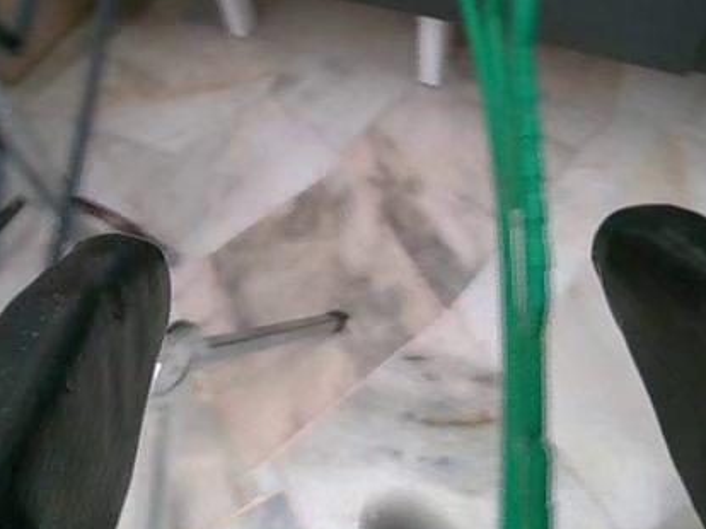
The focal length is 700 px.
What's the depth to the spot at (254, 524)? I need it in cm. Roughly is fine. approximately 84 cm
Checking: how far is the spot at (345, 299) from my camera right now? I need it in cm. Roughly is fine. approximately 99 cm
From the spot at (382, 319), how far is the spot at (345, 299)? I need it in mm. approximately 62 mm
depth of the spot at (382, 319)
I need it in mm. approximately 966 mm
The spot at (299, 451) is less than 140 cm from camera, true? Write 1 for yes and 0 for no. 1
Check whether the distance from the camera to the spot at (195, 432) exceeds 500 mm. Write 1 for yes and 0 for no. 1
